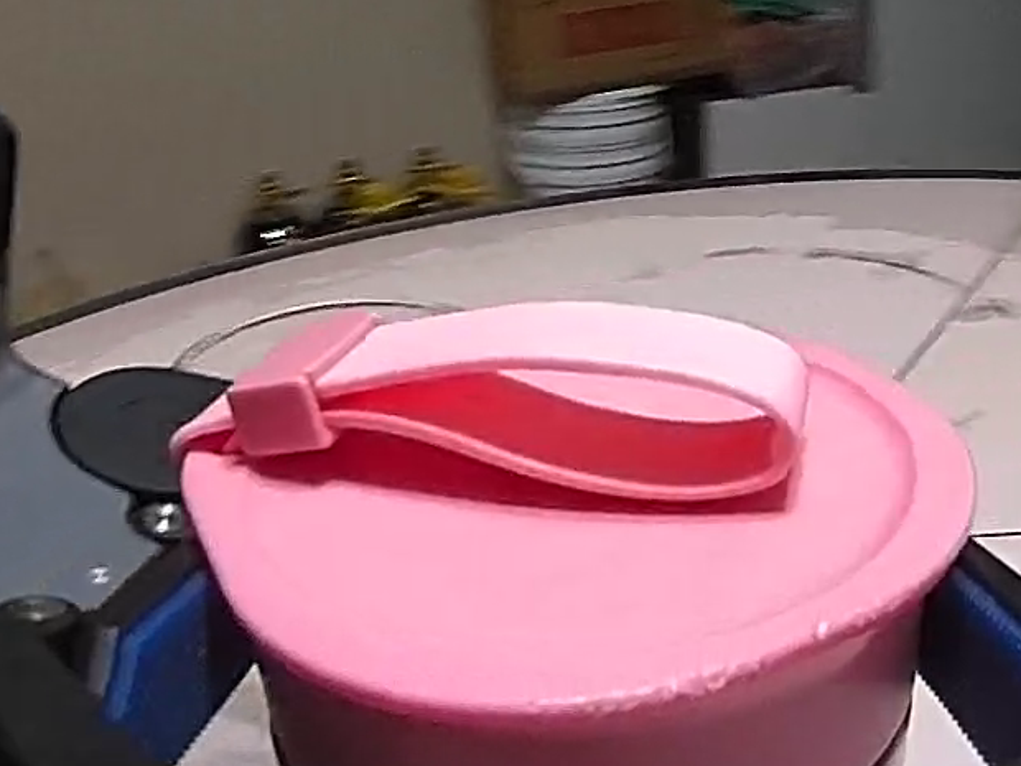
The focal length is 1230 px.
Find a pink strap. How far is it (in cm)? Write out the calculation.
Position in the image: (443, 384)
Endpoints: (256, 366), (802, 419)
Apparent span = √((802 - 256)² + (419 - 366)²) = 549 px
Actual span ≈ 6.3 cm
Distance = focal length × actual span / apparent span = 1230 × 6.3 / 549 = 14.1 cm
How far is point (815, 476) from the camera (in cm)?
13.4
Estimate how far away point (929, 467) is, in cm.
13.2
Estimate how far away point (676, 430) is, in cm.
13.1
